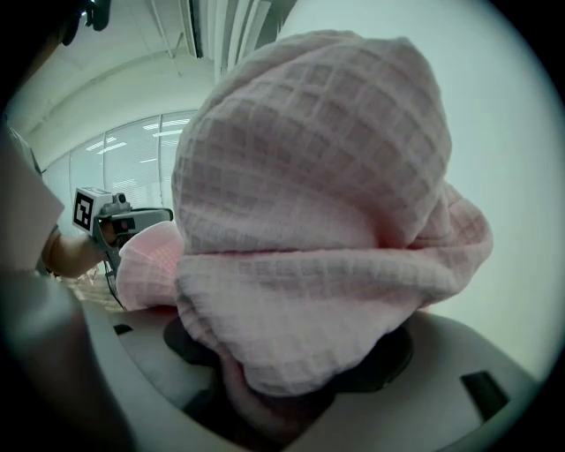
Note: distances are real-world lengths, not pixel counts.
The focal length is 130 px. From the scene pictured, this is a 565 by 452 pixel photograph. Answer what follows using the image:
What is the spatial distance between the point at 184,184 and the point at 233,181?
4.2cm

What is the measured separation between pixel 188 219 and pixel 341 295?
13.7cm

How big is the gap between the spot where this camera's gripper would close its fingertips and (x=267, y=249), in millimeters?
36

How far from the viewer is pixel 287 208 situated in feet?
0.324

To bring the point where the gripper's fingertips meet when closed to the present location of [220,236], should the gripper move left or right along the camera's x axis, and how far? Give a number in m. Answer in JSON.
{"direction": "left", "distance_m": 0.040}

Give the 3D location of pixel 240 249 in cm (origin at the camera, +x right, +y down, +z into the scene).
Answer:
(-3.2, 1.8, 9.7)

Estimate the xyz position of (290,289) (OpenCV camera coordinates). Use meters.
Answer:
(0.006, 0.048, 0.094)

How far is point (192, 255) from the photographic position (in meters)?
0.100

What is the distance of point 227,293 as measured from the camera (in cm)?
8.8

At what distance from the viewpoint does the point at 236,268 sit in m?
0.097

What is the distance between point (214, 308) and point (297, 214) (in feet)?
0.305

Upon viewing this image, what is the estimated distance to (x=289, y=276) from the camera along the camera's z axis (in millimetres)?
93

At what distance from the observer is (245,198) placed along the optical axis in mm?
96

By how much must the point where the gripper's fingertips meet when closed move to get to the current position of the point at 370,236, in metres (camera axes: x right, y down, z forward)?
(0.085, -0.043, 0.001)

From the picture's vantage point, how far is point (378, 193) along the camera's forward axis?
97mm

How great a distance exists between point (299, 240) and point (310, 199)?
0.105 feet

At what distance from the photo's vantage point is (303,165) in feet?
0.293

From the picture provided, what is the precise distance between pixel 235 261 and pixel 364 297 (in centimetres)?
10.8

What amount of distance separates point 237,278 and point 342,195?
0.342ft

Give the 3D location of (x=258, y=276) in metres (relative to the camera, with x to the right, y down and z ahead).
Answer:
(-0.019, 0.039, 0.096)

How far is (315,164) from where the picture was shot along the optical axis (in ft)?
0.290
